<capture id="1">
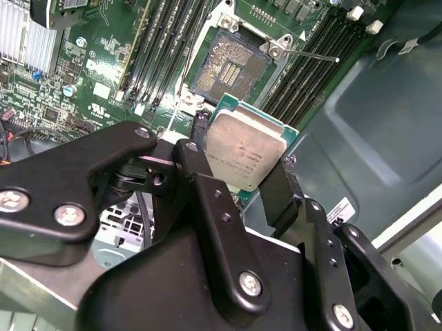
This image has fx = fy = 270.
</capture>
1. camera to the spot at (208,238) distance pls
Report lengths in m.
0.071
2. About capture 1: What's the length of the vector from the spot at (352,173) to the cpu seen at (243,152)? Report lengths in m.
0.092
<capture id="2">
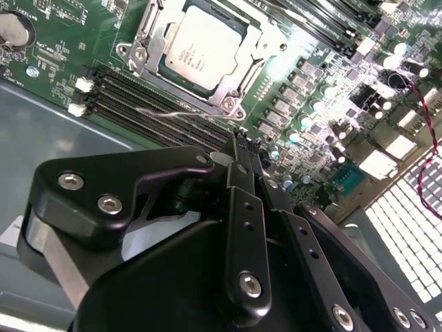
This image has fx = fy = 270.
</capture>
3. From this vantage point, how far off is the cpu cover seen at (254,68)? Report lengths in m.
0.187
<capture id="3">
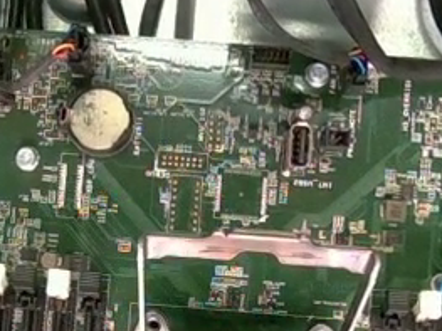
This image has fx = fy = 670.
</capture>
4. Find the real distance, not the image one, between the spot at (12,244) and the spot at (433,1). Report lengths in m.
0.165
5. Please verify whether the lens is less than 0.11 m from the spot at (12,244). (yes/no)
No
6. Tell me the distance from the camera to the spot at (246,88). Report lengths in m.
0.229
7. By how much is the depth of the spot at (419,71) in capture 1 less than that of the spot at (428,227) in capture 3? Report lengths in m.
0.046
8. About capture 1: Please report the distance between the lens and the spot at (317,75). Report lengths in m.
0.240
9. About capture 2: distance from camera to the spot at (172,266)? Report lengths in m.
0.069
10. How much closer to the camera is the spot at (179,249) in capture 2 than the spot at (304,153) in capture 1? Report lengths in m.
0.180
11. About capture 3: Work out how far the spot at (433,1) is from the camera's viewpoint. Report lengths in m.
0.241
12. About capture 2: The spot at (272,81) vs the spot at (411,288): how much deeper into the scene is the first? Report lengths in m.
0.040
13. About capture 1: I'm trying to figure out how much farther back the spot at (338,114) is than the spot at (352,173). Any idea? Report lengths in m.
0.046
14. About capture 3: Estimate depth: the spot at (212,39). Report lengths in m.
0.246
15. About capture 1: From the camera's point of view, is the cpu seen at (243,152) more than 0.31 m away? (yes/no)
No
